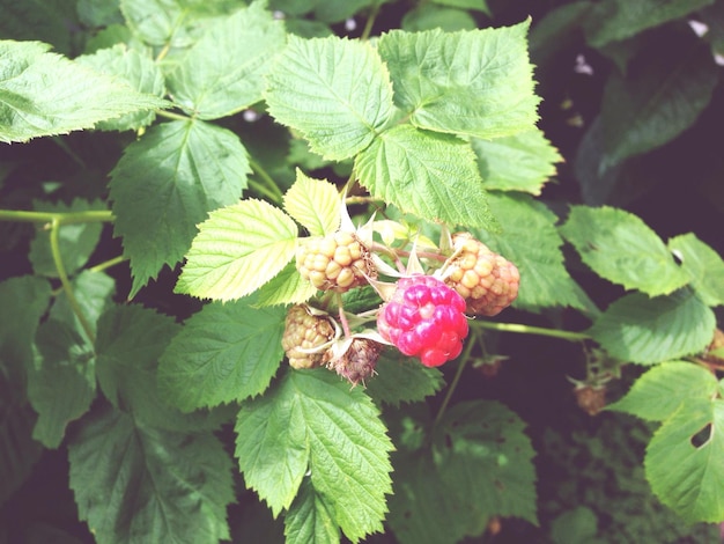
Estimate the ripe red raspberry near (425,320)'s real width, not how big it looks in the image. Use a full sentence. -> The ripe red raspberry near (425,320) has a width of 17 millimeters.
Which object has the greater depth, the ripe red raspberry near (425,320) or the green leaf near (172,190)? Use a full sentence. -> Of the pair the ripe red raspberry near (425,320) and the green leaf near (172,190), the one farther out is the green leaf.
